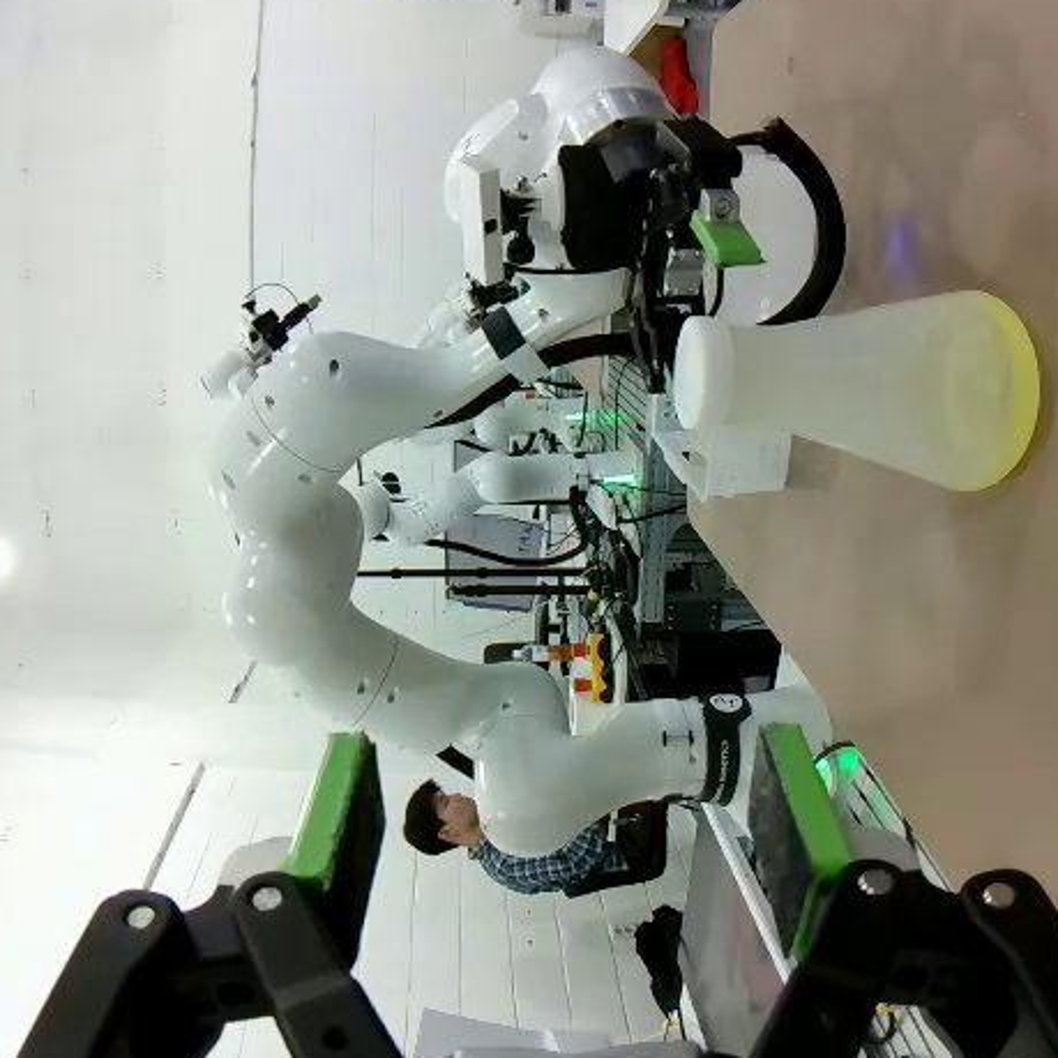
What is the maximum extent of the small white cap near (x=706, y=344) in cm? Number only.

4.9

